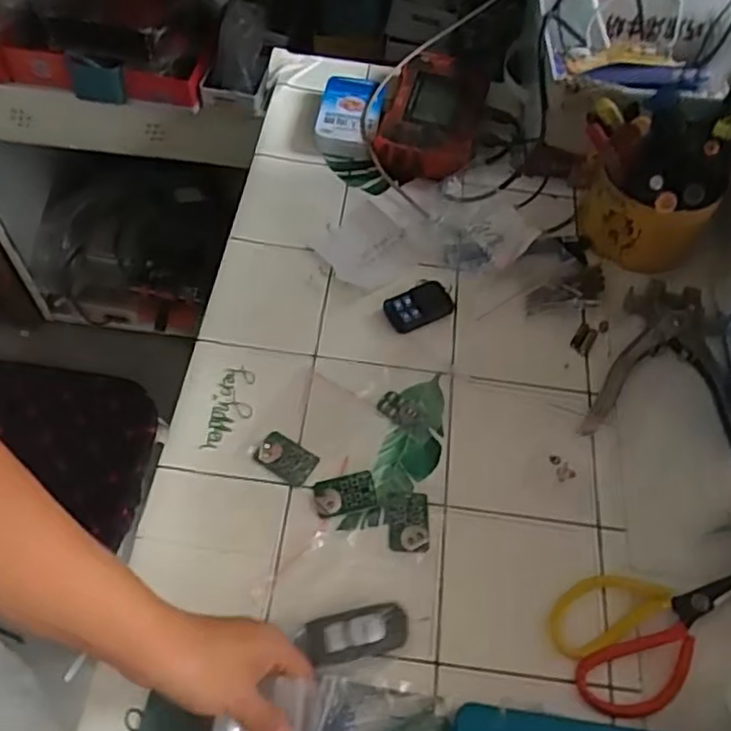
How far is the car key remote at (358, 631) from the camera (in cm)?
45.4
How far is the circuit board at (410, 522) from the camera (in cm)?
50.9
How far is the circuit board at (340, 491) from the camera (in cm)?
51.2
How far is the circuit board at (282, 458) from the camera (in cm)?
52.8
